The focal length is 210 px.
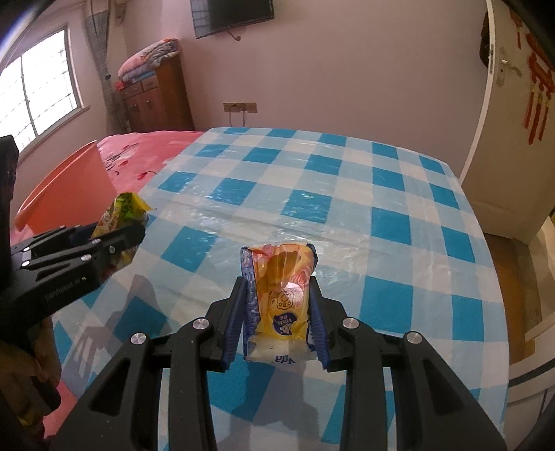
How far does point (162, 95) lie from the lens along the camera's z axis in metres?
1.444

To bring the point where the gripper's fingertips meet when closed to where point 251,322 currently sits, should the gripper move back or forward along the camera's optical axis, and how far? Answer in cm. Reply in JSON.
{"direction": "back", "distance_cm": 2.4}

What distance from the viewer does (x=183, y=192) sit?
0.311 m

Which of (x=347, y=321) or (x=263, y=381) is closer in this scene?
(x=347, y=321)

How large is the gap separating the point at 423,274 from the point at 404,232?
0.063 metres

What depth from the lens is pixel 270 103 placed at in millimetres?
1437

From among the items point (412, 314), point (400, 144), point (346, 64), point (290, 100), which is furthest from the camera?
point (290, 100)

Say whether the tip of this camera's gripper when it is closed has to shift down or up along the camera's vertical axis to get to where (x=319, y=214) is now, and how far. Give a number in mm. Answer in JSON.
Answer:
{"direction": "up", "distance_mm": 55}

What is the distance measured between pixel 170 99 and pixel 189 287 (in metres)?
2.070

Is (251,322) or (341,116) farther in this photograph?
(341,116)

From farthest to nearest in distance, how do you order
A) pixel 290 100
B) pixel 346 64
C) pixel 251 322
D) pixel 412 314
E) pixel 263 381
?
pixel 290 100 > pixel 346 64 > pixel 412 314 > pixel 263 381 > pixel 251 322

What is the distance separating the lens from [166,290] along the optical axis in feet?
0.651

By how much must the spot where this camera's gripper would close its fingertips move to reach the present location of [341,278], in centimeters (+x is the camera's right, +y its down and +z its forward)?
(6.2, 1.2, 7.5)

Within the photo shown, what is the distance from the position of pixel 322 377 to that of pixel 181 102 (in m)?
2.265

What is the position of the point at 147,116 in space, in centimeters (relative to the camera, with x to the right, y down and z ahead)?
(-137.4, -118.8, 169.0)

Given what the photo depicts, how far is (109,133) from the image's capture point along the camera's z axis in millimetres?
1853

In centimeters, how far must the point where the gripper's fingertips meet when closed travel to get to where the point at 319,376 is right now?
8.9

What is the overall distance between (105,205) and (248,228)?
0.258 metres

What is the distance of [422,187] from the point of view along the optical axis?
303mm

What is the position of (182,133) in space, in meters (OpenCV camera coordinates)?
(-0.418, -0.416, 0.793)

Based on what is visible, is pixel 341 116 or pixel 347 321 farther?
pixel 341 116

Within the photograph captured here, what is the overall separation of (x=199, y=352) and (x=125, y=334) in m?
0.180

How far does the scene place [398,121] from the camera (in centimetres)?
108.8

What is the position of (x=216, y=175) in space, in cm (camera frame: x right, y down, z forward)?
(-10.4, -9.1, 33.8)

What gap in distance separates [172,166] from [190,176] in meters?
0.076

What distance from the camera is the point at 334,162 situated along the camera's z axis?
35.1cm

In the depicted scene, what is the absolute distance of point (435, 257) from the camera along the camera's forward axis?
210mm
